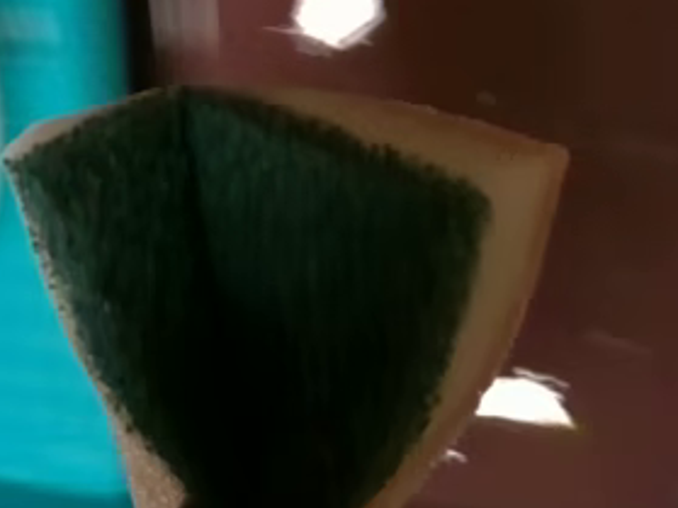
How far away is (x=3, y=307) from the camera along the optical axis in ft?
0.921

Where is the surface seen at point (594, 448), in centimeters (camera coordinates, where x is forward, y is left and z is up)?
(26.4, -8.1, -6.2)

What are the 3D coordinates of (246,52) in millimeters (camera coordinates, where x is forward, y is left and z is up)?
(227, 27, 59)

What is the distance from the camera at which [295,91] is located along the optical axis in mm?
229

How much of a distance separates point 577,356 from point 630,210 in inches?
1.94

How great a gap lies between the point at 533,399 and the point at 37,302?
17.3 centimetres

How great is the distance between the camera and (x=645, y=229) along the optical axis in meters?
0.231

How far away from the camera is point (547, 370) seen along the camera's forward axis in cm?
25.5

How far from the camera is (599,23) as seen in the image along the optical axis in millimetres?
210

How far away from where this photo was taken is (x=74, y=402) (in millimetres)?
293

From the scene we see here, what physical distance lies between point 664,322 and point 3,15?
220 mm

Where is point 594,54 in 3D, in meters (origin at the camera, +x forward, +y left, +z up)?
(0.213, -0.066, 0.053)

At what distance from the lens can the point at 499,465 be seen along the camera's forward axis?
272 millimetres

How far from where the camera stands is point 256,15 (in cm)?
22.2

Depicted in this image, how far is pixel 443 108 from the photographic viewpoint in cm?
22.5
